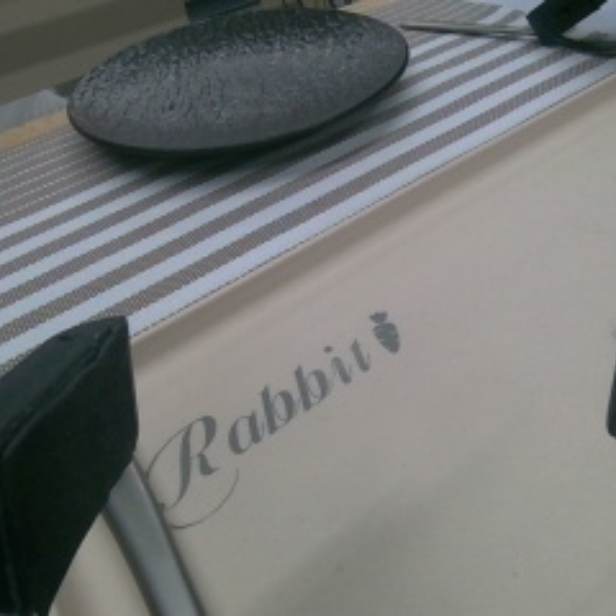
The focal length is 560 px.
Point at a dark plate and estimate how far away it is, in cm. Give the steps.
Position in the image: (232, 83)
Opposite edges: (67, 110), (407, 53)
Apparent size = √((407 - 67)² + (110 - 53)²) = 345 px
True size ≈ 20.0 cm
Depth = focal length × true size / apparent size = 560 × 20.0 / 345 = 32.5 cm
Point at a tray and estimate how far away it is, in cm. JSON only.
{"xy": [442, 494], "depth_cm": 15.2}
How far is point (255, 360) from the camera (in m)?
0.19
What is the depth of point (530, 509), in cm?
14.5
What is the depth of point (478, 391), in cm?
17.4
